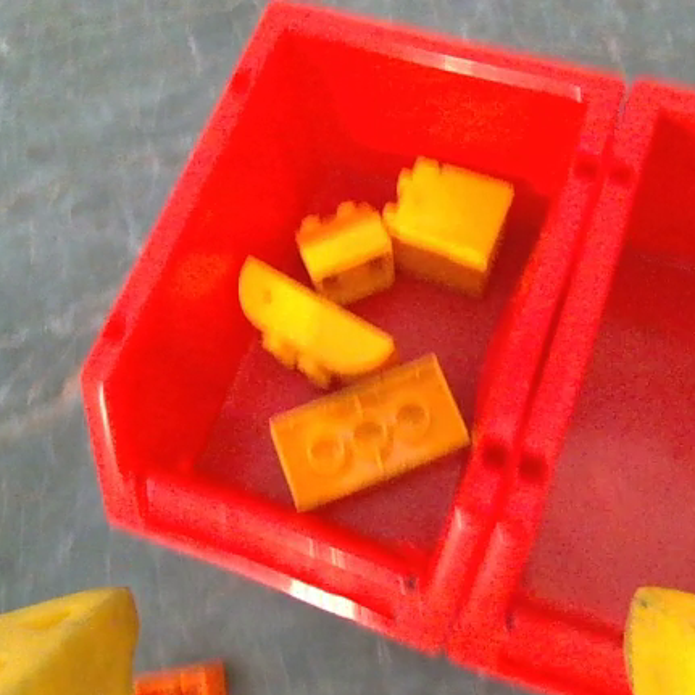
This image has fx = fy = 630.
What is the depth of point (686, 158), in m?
0.195
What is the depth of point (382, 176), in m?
0.266
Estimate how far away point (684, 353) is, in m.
0.241
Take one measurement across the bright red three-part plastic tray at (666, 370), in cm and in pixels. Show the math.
Actual span ≈ 18.1 cm
Opposite edges: (454, 656), (582, 70)
Apparent span = √((582 − 454)² + (656 − 70)²) = 600 px
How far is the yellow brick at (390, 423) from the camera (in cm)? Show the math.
Actual span ≈ 6.4 cm
Opposite edges: (283, 467), (452, 399)
Apparent span = √((452 − 283)² + (467 − 399)²) = 182 px
Distance from the camera = focal length × actual span / apparent span = 630 × 6.4 / 182 = 22.2 cm
